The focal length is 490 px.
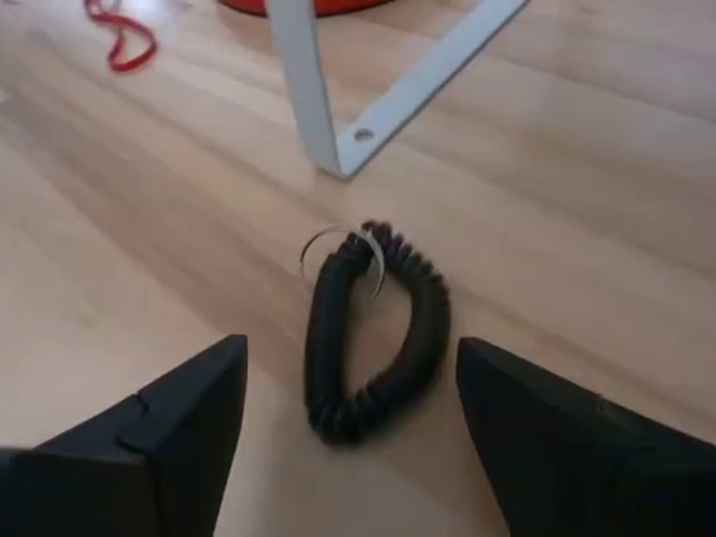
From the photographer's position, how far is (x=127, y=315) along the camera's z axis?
0.464 feet

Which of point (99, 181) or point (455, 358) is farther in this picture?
point (99, 181)

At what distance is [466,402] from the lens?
103 mm

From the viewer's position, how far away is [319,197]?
0.520 ft

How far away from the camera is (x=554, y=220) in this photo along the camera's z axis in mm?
143

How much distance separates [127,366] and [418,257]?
8.7 cm

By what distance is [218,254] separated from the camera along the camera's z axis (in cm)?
15.0

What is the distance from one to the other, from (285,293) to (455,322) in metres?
0.048

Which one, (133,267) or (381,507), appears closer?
(381,507)

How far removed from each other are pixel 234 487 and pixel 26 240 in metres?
0.122

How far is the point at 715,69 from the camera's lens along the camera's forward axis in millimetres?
169

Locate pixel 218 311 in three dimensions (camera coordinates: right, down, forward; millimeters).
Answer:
(-41, 12, 138)

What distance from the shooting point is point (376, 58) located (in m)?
0.196

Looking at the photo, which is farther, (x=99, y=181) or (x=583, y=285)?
(x=99, y=181)

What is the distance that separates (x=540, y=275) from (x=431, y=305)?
0.110 ft

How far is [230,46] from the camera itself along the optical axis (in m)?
0.216

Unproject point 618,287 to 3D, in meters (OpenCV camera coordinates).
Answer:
(0.066, 0.005, 0.129)
